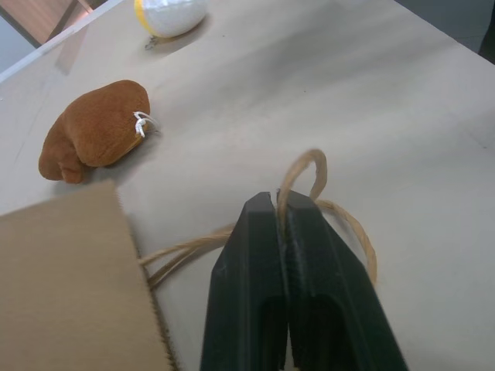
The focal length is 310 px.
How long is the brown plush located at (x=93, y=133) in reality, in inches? ~3.7 inches
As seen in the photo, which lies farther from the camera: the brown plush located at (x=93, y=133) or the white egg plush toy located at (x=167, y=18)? The white egg plush toy
